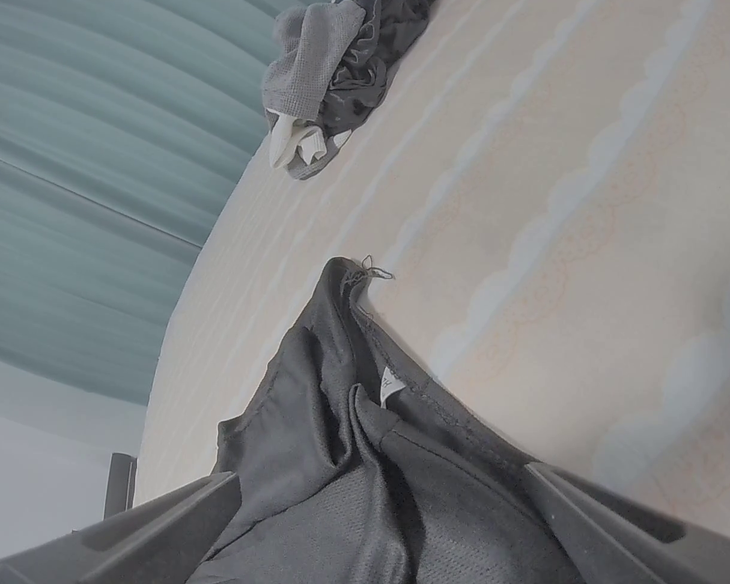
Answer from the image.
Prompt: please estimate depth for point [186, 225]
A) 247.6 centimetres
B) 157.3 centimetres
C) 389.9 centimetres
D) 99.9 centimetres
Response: B) 157.3 centimetres

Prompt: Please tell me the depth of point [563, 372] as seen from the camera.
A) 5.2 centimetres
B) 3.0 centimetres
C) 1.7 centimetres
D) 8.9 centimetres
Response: D) 8.9 centimetres

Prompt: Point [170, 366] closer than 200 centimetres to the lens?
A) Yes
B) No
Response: A) Yes

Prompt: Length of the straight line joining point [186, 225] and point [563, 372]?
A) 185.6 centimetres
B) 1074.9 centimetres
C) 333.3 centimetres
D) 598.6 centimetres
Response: A) 185.6 centimetres

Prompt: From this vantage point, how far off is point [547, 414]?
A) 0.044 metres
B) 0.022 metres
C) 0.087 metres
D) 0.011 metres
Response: C) 0.087 metres

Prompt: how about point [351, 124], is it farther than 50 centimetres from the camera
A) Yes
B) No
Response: B) No

